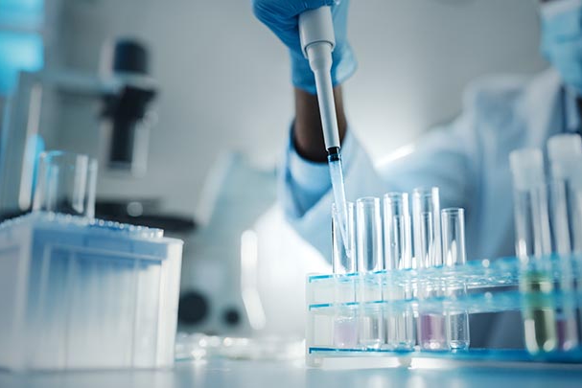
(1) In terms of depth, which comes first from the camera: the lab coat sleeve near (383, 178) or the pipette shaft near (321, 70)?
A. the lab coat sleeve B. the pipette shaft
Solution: B.
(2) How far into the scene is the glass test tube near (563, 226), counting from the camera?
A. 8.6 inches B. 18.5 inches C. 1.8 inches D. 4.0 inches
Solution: B.
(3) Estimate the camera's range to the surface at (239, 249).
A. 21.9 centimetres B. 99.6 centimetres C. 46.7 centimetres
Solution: B.
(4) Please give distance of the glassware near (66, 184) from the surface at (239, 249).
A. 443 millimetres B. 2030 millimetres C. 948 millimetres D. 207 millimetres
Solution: A.
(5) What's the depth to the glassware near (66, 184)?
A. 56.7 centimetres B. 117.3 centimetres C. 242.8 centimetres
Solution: A.
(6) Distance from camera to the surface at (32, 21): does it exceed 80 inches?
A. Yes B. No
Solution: B.
